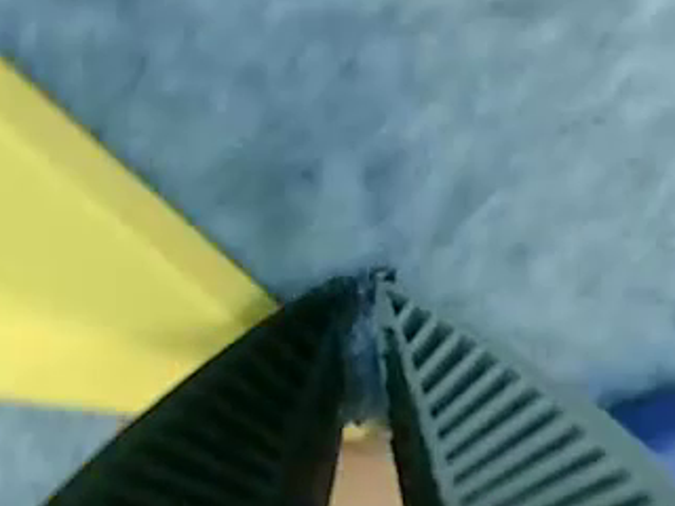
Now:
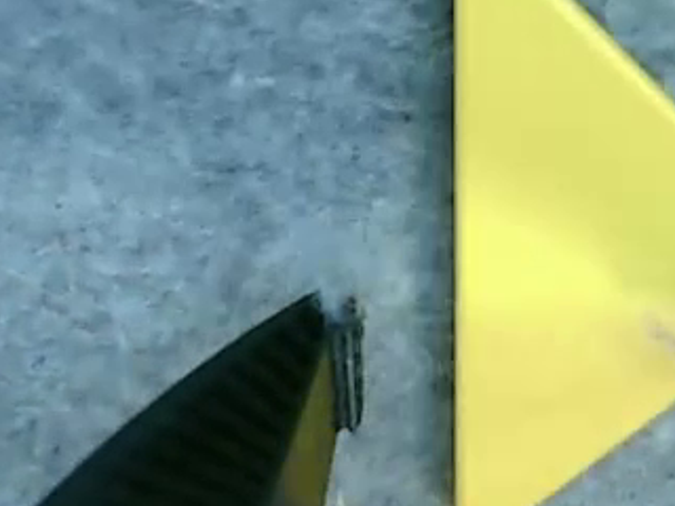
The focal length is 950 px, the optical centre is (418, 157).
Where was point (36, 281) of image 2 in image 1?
out of view
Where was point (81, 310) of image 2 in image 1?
out of view
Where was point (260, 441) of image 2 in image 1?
on the gripper
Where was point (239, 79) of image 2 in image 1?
out of view
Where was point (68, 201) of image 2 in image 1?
out of view
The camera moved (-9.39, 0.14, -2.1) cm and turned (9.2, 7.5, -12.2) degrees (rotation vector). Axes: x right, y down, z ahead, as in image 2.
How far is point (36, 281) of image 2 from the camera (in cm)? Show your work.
Same point in image 1: out of view, so can't triangulate
Estimated depth ≈ 12.8 cm
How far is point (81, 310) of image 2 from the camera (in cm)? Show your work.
Same point in image 1: out of view, so can't triangulate
Estimated depth ≈ 13.0 cm
